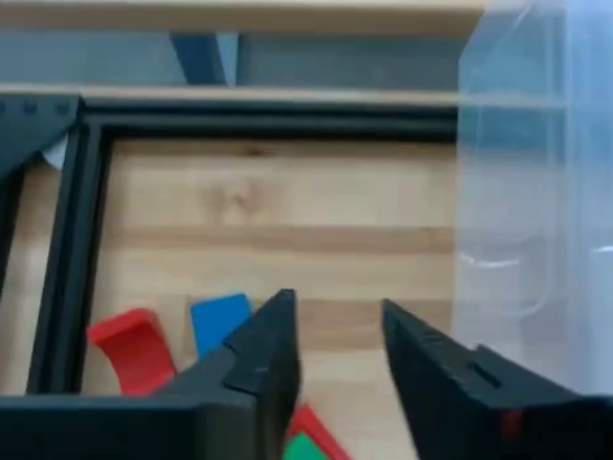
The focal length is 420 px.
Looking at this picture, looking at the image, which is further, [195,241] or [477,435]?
[195,241]

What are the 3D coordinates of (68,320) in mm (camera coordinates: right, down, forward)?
(-132, 50, 229)

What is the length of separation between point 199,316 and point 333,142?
0.14m

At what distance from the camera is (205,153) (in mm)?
277

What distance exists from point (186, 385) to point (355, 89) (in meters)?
0.25

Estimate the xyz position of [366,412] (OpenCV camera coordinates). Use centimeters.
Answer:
(3.4, 10.4, 23.8)

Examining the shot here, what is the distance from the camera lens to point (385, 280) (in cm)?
25.8

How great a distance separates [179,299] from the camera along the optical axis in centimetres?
25.1

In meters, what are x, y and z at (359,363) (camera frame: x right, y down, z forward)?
(0.030, 0.078, 0.245)

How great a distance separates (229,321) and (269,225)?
2.64 inches

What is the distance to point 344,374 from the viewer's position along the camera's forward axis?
24.3cm

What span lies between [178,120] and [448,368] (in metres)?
0.24

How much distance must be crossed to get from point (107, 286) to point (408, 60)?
24.4 cm

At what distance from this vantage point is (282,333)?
79mm

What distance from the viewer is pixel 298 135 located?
277mm

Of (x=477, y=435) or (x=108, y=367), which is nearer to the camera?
(x=477, y=435)

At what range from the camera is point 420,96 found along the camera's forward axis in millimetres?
281

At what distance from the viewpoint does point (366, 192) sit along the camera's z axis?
0.896 ft

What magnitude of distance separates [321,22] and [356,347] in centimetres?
20.3

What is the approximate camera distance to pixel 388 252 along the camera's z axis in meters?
0.26
